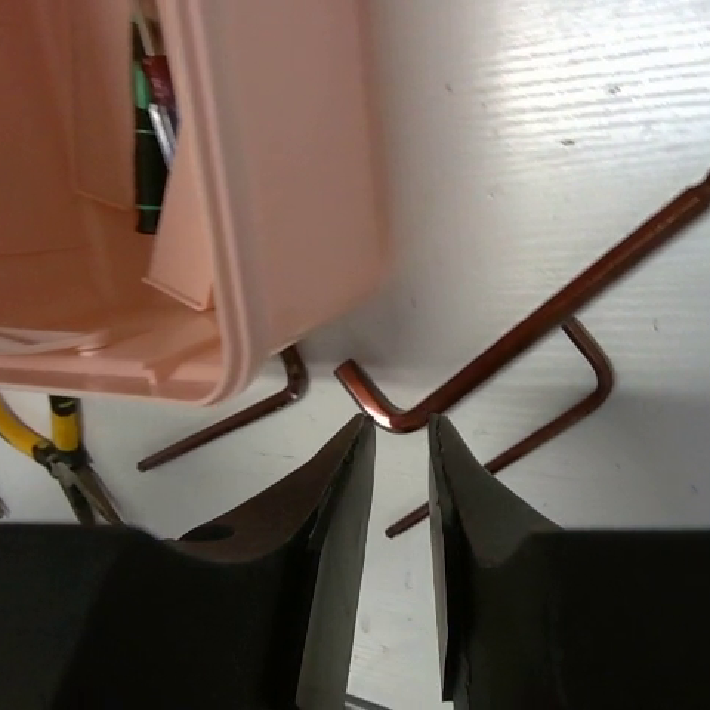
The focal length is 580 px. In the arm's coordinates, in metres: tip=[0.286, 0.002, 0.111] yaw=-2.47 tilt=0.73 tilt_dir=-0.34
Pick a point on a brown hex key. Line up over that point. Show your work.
Brown hex key: pixel (543, 311)
Where the gripper would land: (515, 343)
Gap right in the picture ≈ 0.010 m
Gap up in the picture ≈ 0.015 m
Picture right, in the arm's axes = (cos(yaw), sin(yaw)) = (cos(-2.47), sin(-2.47)) = (-0.783, -0.622)
Picture up, in the arm's axes = (-sin(yaw), cos(yaw)) = (0.622, -0.783)
Move = gap right × picture right + gap up × picture up = 0.010 × (-0.783, -0.622) + 0.015 × (0.622, -0.783) = (0.001, -0.018) m
Goal = tip + move = (0.286, 0.002) + (0.001, -0.018) = (0.287, -0.016) m
Length of the move = √(0.001² + (-0.018)²) = 0.018 m
Lined up already (within 0.02 m)? 0.018 < 0.02, so yes
